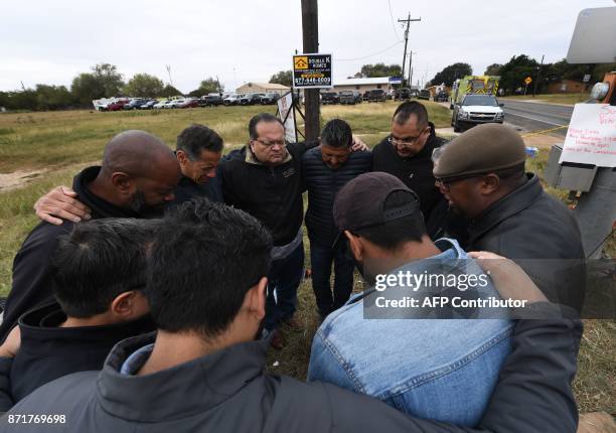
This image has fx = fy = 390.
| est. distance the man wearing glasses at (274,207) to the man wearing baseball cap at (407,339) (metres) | 1.6 |
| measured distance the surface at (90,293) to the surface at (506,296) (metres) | 1.3 |
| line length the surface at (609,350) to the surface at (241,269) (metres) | 2.7 |
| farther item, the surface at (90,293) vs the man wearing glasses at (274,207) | man wearing glasses at (274,207) |
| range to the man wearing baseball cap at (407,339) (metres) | 1.1 |
